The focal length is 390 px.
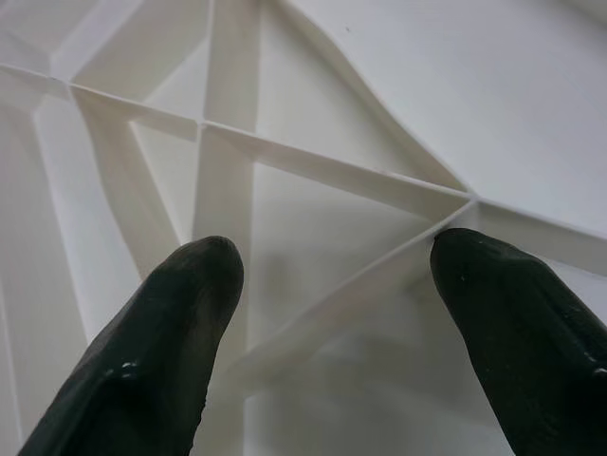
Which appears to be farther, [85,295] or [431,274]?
[85,295]

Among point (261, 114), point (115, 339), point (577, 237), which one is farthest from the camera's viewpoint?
point (261, 114)

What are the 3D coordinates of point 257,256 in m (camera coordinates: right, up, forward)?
(-0.018, -0.011, 0.139)

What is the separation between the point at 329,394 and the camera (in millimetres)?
114

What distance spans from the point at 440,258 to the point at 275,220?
6.5 centimetres

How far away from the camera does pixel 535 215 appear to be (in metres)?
0.097

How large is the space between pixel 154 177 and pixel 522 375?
0.150 metres

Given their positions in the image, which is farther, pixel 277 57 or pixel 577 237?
pixel 277 57

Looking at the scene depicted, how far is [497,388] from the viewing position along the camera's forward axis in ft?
0.235

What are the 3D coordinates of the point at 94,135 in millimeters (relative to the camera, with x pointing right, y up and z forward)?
(-94, 41, 168)

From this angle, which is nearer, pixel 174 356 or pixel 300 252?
pixel 174 356

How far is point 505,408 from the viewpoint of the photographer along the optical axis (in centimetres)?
7.0

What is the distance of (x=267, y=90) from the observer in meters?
0.155

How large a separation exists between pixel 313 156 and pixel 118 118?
0.333ft

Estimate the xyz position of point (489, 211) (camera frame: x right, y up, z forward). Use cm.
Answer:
(4.7, 0.4, 9.8)

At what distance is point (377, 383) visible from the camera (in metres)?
0.106

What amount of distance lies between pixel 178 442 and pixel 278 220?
0.087m

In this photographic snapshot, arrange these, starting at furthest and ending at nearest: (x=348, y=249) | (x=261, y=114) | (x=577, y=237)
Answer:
(x=261, y=114)
(x=348, y=249)
(x=577, y=237)

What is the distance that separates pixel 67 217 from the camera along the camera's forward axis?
17.9 centimetres

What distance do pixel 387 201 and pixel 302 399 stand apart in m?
0.066

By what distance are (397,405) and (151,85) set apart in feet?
0.551

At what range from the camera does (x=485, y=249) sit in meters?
0.080

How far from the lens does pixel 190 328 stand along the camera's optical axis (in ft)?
0.213
